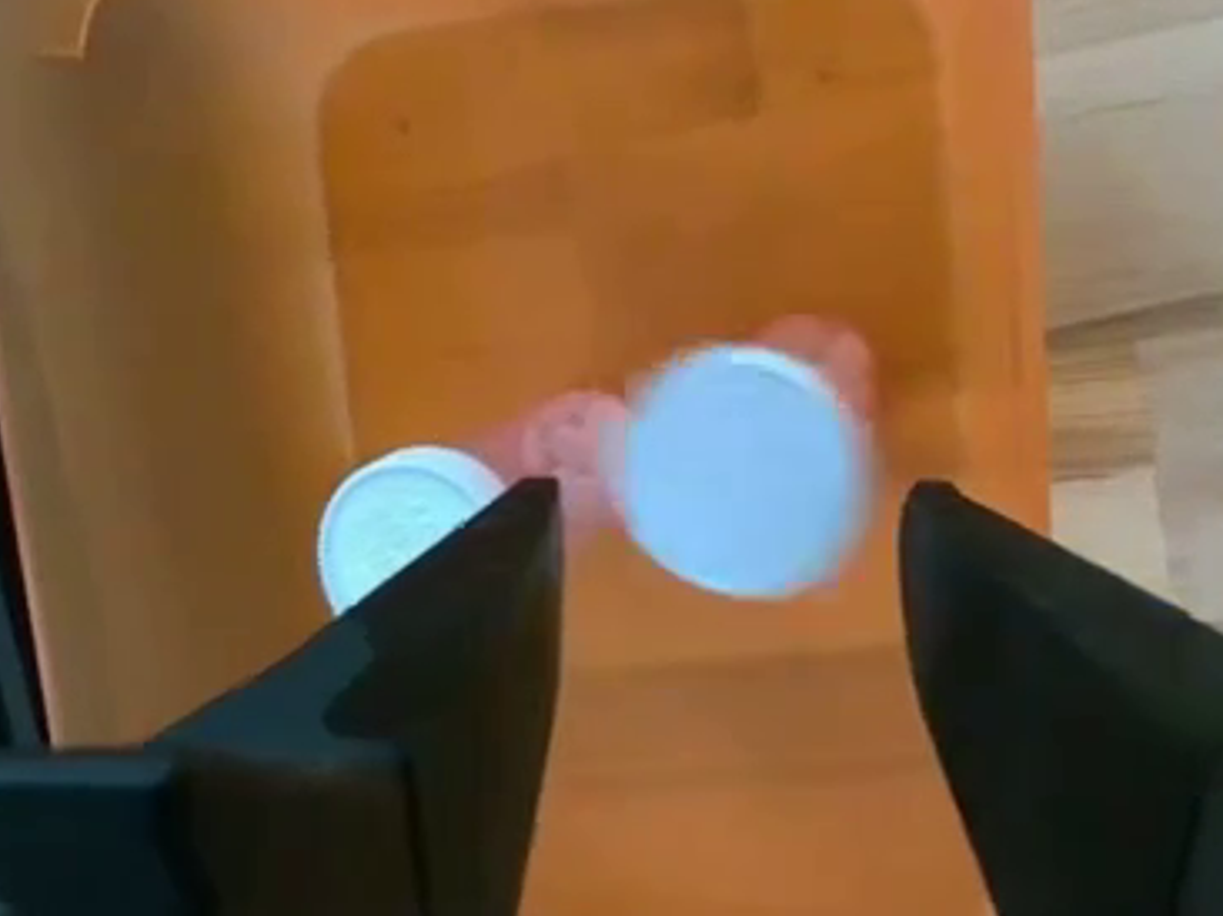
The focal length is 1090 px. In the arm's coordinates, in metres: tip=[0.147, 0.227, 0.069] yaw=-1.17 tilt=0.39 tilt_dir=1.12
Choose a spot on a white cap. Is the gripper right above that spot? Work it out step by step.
White cap: at (733, 469)
Spot straight below the gripper: (743, 515)
Error right in the picture ~ 0.000 m
Error up in the picture ~ 0.004 m
Picture right, in the arm's axes = (cos(yaw), sin(yaw)) = (cos(-1.17), sin(-1.17)) = (0.390, -0.921)
Picture up, in the arm's axes = (-sin(yaw), cos(yaw)) = (0.921, 0.390)
Move = error right * picture right + error up * picture up = 0.000 * (0.390, -0.921) + 0.004 * (0.921, 0.390) = (0.004, 0.002) m
Goal = tip + move = (0.147, 0.227) + (0.004, 0.002) = (0.151, 0.229) m
Distance to move = sqrt(0.004**2 + 0.002**2) = 0.004 m
Lined up (within 0.02 m)? 0.004 < 0.02, so yes
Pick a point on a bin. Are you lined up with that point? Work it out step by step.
Bin: at (192, 229)
Spot straight below the gripper: (743, 515)
Error right in the picture ~ -0.093 m
Error up in the picture ~ 0.033 m
Picture right, in the arm's axes = (cos(yaw), sin(yaw)) = (cos(-1.17), sin(-1.17)) = (0.390, -0.921)
Picture up, in the arm's axes = (-sin(yaw), cos(yaw)) = (0.921, 0.390)
Move = error right * picture right + error up * picture up = -0.093 * (0.390, -0.921) + 0.033 * (0.921, 0.390) = (-0.006, 0.099) m
Goal = tip + move = (0.147, 0.227) + (-0.006, 0.099) = (0.141, 0.326) m
Distance to move = sqrt((-0.006)**2 + 0.099**2) = 0.099 m
Lined up (within 0.02 m)? 0.099 >= 0.02, so no
